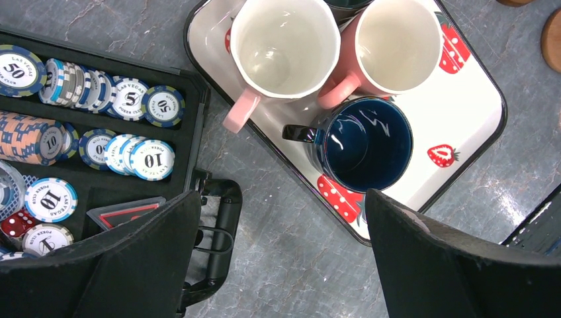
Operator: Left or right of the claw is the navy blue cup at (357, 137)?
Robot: To line up with the navy blue cup at (357, 137), the gripper must shift right.
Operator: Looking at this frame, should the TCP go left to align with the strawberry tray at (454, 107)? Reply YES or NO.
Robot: NO
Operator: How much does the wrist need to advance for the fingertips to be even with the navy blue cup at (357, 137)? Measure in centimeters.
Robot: Depth-wise, along the approach, the navy blue cup at (357, 137) lies in front of the fingers by 14.8 centimeters.
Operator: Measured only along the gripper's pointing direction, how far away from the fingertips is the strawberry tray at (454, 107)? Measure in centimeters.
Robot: The approach-axis offset between the TCP and the strawberry tray at (454, 107) is 20.4 centimeters.
